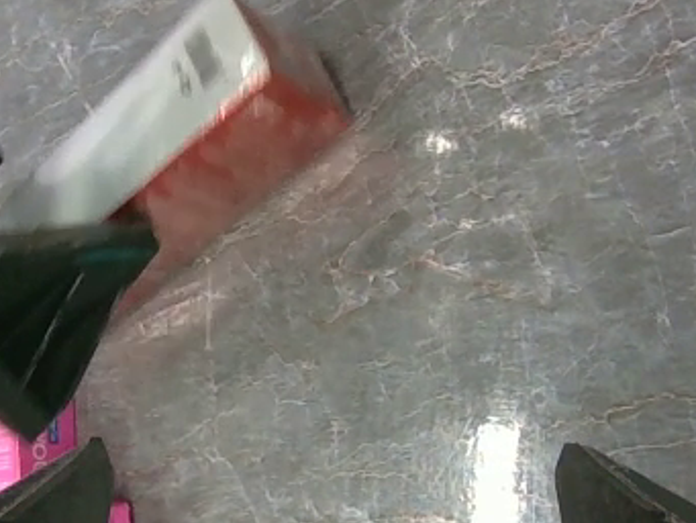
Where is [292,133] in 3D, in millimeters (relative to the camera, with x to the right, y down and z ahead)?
(-19, -44, 284)

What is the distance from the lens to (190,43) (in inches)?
10.39

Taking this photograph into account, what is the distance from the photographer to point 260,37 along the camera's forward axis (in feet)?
0.85

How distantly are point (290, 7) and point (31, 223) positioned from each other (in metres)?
0.13

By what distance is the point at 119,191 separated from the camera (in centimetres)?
27.1

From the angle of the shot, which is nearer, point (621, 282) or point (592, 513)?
point (592, 513)

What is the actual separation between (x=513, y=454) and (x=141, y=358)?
167 millimetres

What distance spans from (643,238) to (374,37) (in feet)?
0.41

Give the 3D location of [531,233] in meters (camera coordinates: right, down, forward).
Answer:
(0.059, -0.008, 0.260)

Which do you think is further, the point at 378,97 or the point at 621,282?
the point at 378,97

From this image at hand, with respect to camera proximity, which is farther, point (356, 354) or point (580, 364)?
point (356, 354)

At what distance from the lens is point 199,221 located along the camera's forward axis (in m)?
0.30

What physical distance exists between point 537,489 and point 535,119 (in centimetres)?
11.9

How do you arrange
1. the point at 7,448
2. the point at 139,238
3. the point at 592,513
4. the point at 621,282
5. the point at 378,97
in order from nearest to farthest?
the point at 592,513 → the point at 621,282 → the point at 139,238 → the point at 378,97 → the point at 7,448

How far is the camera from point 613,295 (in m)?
0.24

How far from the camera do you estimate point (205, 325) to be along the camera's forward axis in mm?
323

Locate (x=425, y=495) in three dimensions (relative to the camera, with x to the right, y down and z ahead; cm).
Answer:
(2.6, 7.8, 26.1)

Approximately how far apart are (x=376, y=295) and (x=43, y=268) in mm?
111

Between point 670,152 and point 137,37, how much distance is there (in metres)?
0.24

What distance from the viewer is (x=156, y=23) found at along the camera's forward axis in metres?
0.37

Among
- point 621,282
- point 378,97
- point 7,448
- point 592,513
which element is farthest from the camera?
point 7,448

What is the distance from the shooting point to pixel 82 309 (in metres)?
0.26

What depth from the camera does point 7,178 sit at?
0.41m
